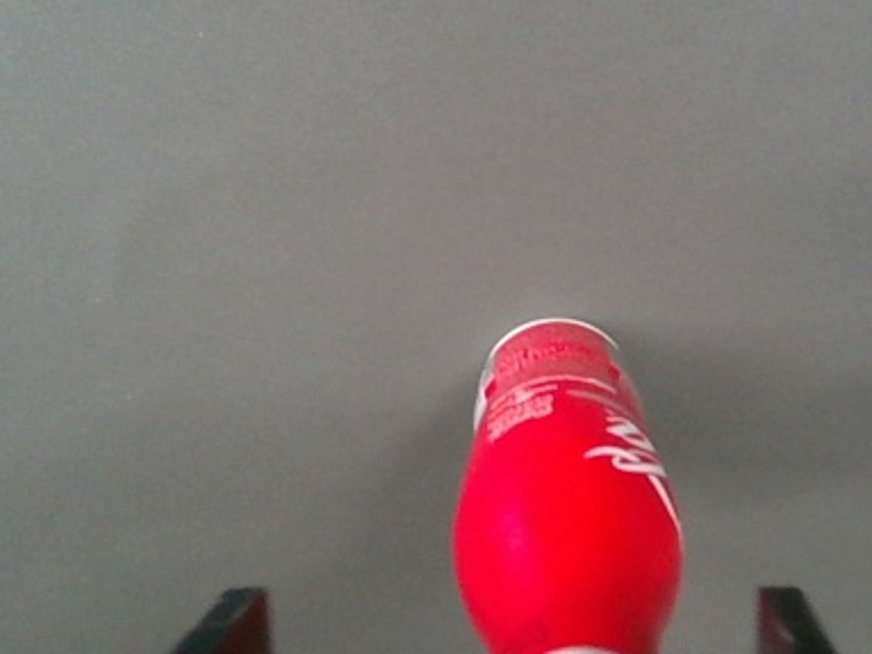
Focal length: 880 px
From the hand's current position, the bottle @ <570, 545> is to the right.
